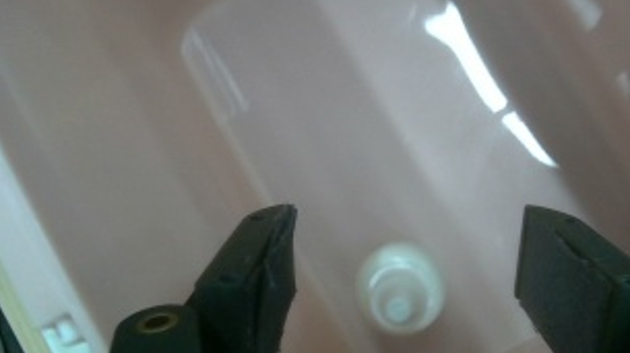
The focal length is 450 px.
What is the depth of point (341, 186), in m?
0.20
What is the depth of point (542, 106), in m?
0.19
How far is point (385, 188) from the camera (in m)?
0.20
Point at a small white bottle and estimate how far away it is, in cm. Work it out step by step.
Location: (399, 287)
Endpoints: (369, 258), (432, 321)
Size in the image = sqrt((432 - 369)^2 + (321 - 258)^2) = 89 px
Real size ≈ 3.9 cm
Depth = focal length * real size / size in the image = 450 * 3.9 / 89 = 19.7 cm
